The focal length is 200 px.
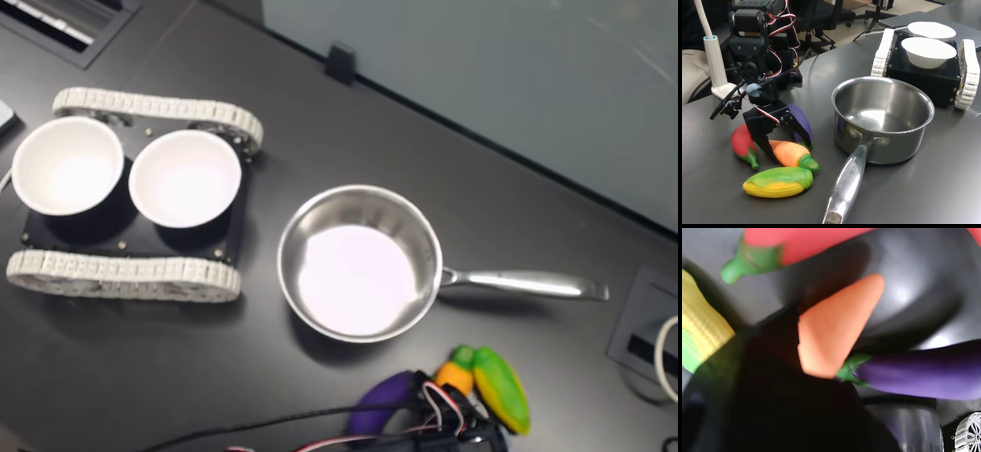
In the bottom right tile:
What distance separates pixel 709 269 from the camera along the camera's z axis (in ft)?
0.336

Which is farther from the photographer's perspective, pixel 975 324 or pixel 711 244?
pixel 975 324

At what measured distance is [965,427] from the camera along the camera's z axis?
0.256 metres

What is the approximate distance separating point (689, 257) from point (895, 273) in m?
0.129

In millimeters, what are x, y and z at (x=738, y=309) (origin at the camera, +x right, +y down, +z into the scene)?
(-60, -22, 127)

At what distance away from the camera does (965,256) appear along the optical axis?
0.279 feet

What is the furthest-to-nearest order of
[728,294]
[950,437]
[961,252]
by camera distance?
[950,437] > [728,294] > [961,252]

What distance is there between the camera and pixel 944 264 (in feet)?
0.303

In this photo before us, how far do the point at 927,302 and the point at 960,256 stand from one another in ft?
0.134

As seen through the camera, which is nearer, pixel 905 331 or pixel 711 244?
pixel 711 244

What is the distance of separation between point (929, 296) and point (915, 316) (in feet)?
0.058

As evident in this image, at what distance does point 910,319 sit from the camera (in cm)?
12.6

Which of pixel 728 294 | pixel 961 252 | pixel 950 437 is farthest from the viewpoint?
pixel 950 437

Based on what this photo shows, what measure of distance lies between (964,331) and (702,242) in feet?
0.642

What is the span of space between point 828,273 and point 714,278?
73 mm

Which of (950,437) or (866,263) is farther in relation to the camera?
(950,437)

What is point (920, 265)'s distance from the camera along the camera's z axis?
96mm

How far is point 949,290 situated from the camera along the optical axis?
105 mm

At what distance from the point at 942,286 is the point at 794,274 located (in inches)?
3.56

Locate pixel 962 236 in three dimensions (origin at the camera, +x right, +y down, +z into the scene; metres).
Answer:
(0.077, -0.060, 0.077)

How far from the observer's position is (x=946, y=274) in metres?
0.098

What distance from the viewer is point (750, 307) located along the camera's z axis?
12.5 cm

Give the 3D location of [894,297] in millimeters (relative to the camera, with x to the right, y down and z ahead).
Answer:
(41, -26, 115)
